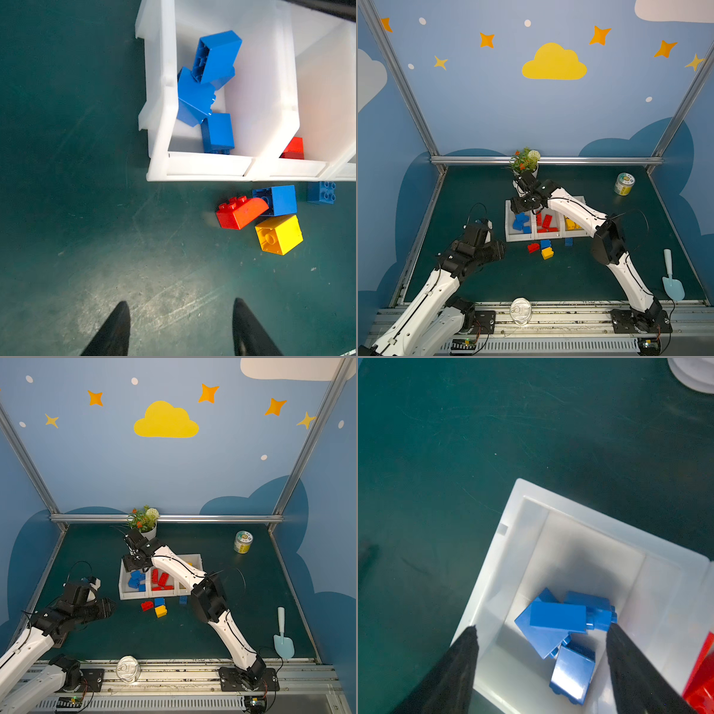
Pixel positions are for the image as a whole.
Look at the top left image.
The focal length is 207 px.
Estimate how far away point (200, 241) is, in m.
0.227
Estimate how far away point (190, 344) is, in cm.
21.5
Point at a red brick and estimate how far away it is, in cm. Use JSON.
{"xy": [238, 212], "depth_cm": 21.4}
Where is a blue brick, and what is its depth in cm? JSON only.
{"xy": [277, 199], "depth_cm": 23.8}
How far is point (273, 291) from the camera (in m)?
0.267
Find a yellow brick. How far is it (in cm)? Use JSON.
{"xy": [280, 234], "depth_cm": 23.7}
